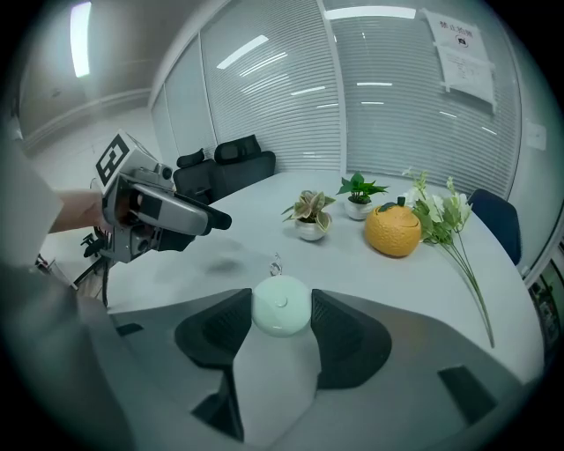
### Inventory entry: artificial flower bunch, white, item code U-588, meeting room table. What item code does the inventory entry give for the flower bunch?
The item code for the flower bunch is U-588.

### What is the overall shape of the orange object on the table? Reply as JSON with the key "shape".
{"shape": "round"}

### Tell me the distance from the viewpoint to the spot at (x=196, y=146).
51.6 inches.

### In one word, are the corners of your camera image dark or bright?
Dark

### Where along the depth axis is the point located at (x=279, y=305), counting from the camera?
3.7 inches.

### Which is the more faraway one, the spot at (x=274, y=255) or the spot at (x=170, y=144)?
The spot at (x=170, y=144).

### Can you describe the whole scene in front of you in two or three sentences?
A white table in an office-like room holds two small potted plants, an orange container shaped like a fruit, and a bunch of white flowers with long green stems. Another gripper with a black-and-white square marker is held over the left side of the table. Dark chairs and glass partitions with blinds are in the background.

